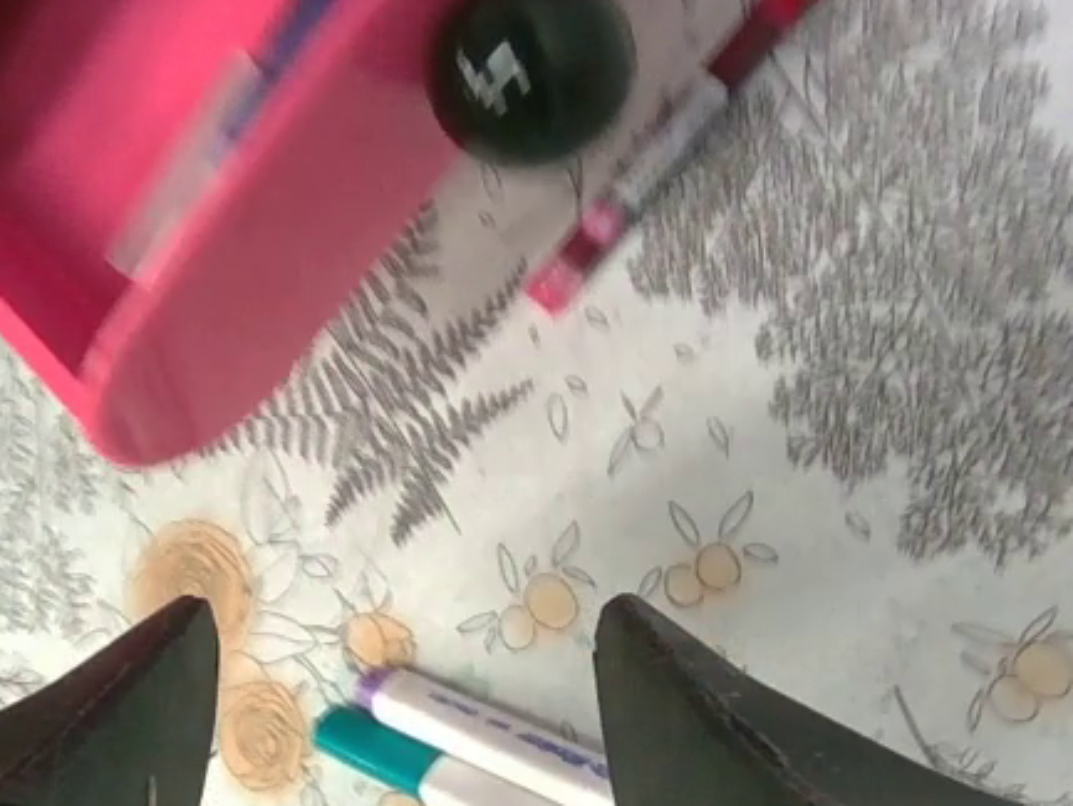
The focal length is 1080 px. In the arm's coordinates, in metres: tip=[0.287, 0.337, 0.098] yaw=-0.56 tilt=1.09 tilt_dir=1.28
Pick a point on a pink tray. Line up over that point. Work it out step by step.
Pink tray: pixel (38, 78)
Where the gripper would land: (602, 631)
Offset right in the picture ≈ -0.092 m
Offset up in the picture ≈ 0.112 m
Picture right, in the arm's axes = (cos(yaw), sin(yaw)) = (cos(-0.56), sin(-0.56)) = (0.847, -0.531)
Picture up, in the arm's axes = (-sin(yaw), cos(yaw)) = (0.531, 0.847)
Move = offset right × picture right + offset up × picture up = -0.092 × (0.847, -0.531) + 0.112 × (0.531, 0.847) = (-0.018, 0.144) m
Goal = tip + move = (0.287, 0.337) + (-0.018, 0.144) = (0.269, 0.481) m
Length of the move = √((-0.018)² + 0.144²) = 0.145 m
Lined up already (within 0.02 m)? 0.145 ≥ 0.02, so no
